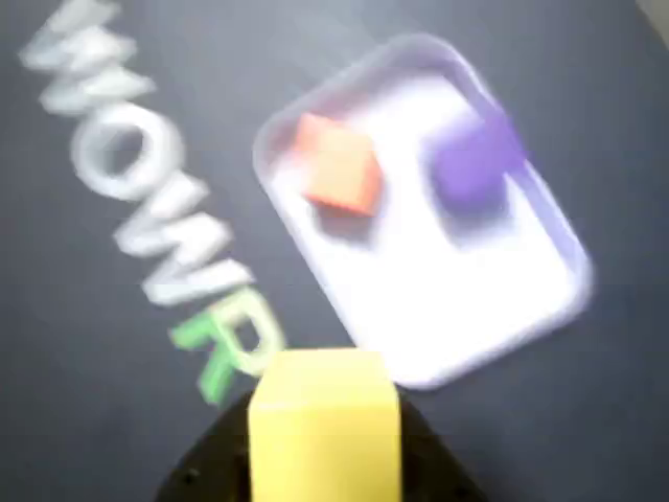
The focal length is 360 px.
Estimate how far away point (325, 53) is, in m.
0.135
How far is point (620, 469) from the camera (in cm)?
13.2
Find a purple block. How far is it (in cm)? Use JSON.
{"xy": [470, 161], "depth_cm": 10.6}
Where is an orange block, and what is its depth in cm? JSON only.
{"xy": [347, 180], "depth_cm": 11.2}
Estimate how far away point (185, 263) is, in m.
0.142
